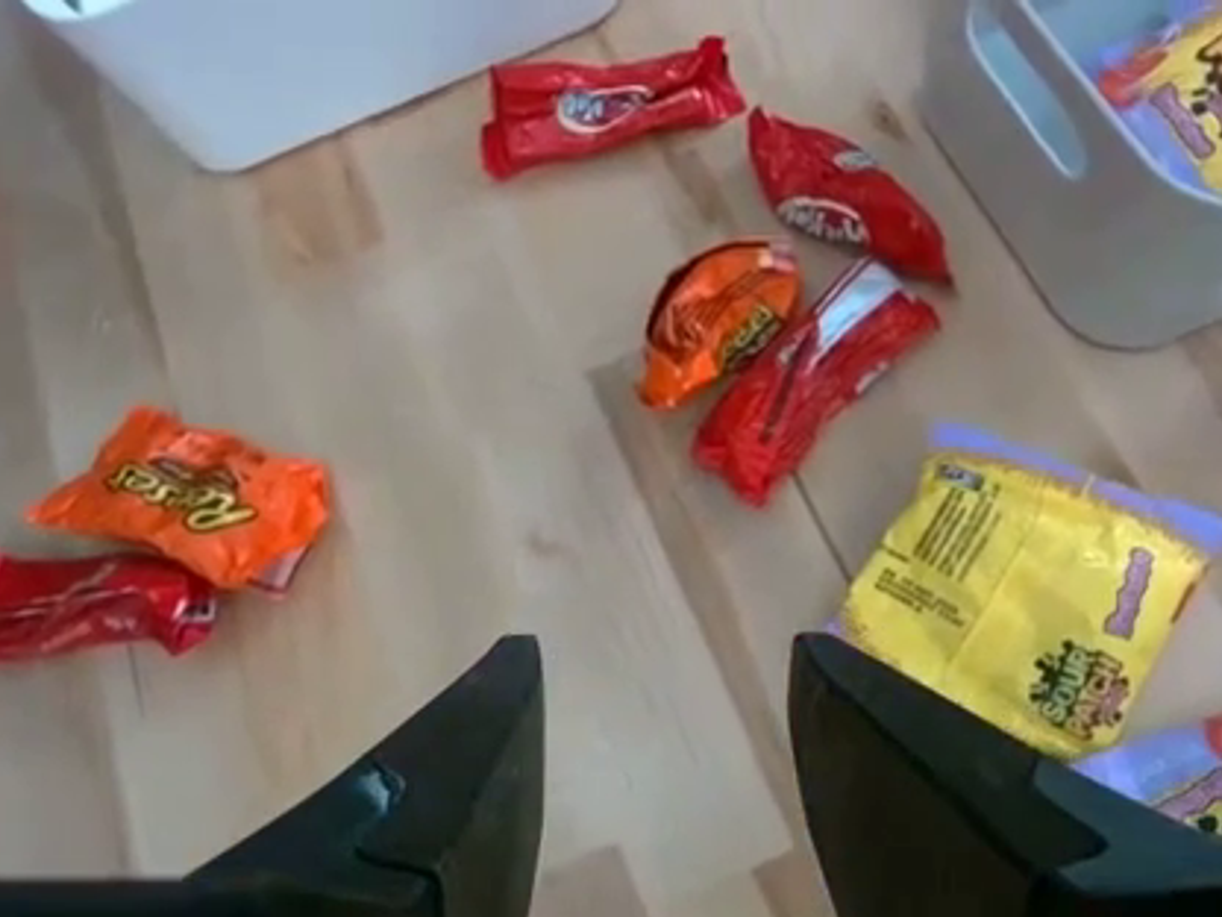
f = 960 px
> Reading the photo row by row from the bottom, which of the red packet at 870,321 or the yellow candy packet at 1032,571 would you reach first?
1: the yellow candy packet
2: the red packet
1
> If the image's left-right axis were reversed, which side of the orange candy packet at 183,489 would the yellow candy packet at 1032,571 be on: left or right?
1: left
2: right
1
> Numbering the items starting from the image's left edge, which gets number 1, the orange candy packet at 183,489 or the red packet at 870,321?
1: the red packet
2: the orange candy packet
2
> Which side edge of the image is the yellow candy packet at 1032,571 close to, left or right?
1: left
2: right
2
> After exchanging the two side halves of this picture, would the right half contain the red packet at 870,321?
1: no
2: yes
1
